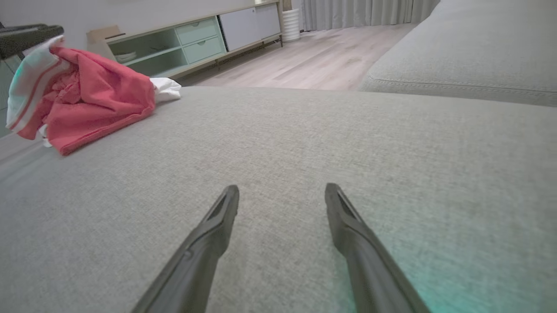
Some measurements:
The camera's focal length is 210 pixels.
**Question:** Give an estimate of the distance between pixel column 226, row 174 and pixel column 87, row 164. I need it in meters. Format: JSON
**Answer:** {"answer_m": 0.180}

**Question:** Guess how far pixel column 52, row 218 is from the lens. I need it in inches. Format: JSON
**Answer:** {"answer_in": 6.3}

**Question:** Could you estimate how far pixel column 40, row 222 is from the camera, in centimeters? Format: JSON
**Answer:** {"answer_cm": 16.1}

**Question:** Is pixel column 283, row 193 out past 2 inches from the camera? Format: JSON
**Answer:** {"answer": true}

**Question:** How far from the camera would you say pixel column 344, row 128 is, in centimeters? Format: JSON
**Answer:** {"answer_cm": 17.1}

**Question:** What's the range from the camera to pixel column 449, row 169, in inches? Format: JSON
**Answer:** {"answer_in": 4.6}

